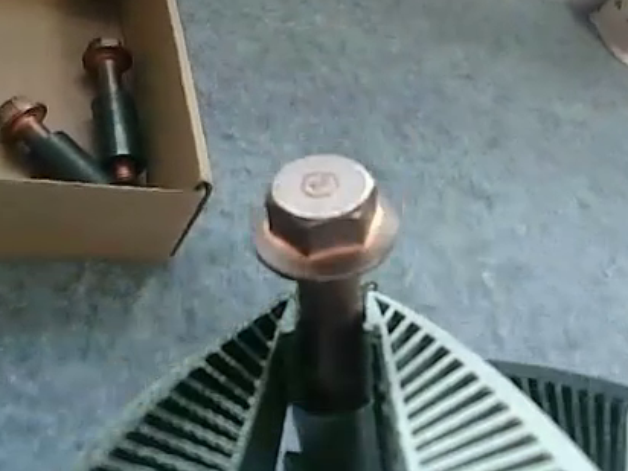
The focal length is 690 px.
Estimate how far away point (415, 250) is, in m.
0.34
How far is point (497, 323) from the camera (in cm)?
34.0
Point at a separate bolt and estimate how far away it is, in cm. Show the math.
Location: (57, 154)
Edge pixels: (34, 161), (64, 134)
Span in pixels = √((64 - 34)² + (161 - 134)²) = 40 px
Physical span ≈ 1.5 cm
Distance = focal length × physical span / span in pixels = 690 × 1.5 / 40 = 25.9 cm
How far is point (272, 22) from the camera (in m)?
0.40
